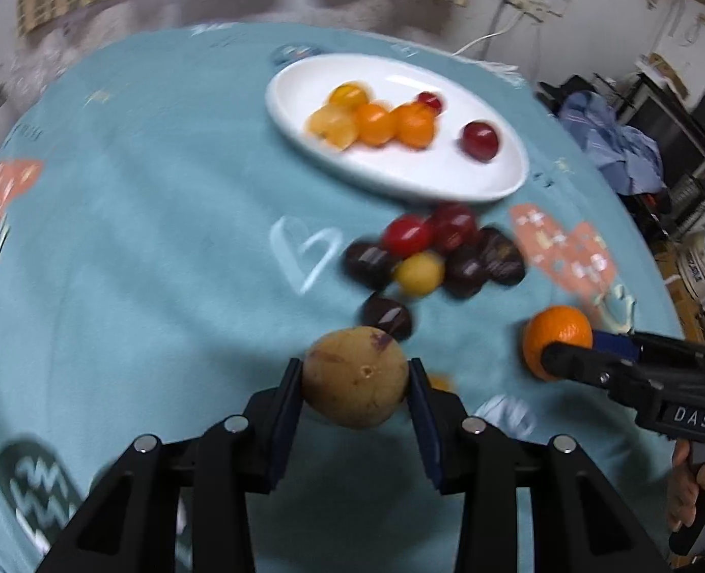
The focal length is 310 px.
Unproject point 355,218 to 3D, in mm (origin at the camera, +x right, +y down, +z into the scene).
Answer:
(2, -47, 211)

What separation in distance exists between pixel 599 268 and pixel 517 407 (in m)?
0.20

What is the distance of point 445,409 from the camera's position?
0.281ft

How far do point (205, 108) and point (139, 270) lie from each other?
18.1cm

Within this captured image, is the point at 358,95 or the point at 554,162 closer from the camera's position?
the point at 358,95

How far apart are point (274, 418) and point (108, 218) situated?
189 millimetres

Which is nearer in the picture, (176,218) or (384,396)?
(384,396)

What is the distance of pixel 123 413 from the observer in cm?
11.7

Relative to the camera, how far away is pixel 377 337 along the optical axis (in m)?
0.11

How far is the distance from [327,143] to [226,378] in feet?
0.58

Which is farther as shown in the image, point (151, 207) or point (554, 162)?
point (554, 162)

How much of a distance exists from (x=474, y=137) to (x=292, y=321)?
0.769 feet

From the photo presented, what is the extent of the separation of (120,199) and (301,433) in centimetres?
19.8

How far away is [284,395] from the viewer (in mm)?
93

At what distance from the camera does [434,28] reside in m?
0.77

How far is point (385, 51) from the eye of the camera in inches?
15.81

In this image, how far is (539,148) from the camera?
1.117 feet

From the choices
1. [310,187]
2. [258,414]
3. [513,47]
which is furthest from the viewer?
[513,47]

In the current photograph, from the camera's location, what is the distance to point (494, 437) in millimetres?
69

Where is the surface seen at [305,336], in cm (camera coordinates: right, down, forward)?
(-2.5, 2.7, 16.4)

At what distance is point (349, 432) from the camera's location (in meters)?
0.14

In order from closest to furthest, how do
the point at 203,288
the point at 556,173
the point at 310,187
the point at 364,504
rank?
the point at 364,504 < the point at 203,288 < the point at 310,187 < the point at 556,173

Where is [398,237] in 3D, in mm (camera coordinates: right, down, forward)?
(28, -30, 187)
